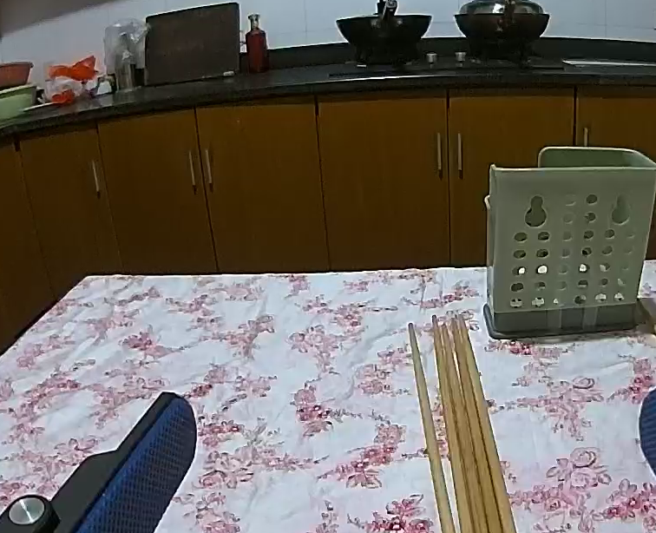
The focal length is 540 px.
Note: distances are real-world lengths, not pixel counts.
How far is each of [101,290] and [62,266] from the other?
151.2 centimetres

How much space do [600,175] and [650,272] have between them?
0.691 ft

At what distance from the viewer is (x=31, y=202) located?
1.800 m

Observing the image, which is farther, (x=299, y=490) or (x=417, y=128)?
(x=417, y=128)

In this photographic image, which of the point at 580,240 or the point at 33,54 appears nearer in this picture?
the point at 580,240

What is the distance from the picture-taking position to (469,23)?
1.586 metres

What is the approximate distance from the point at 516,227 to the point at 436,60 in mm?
1414

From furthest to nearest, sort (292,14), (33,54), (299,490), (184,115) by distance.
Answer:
(33,54) > (292,14) > (184,115) > (299,490)

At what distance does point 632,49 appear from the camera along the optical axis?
1.768m

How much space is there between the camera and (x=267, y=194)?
1.649m

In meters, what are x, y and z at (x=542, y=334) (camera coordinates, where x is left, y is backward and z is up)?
(-0.176, -0.417, -0.058)

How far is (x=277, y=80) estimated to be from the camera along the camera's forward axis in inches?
63.66

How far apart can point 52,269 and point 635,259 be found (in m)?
2.023

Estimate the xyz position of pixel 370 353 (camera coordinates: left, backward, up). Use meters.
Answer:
(-0.033, -0.426, -0.070)

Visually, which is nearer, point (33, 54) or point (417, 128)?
point (417, 128)

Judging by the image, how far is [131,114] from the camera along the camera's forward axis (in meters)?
1.612

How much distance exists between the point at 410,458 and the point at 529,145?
4.468 ft

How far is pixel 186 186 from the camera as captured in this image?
5.504 ft

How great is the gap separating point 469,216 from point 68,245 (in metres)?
1.434

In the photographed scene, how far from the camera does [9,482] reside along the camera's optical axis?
0.301 m

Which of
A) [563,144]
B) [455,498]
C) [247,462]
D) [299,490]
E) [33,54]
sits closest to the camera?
[455,498]

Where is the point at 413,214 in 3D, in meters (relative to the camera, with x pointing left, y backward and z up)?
(-0.258, -1.608, 0.157)

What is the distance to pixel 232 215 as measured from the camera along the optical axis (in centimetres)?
169.4
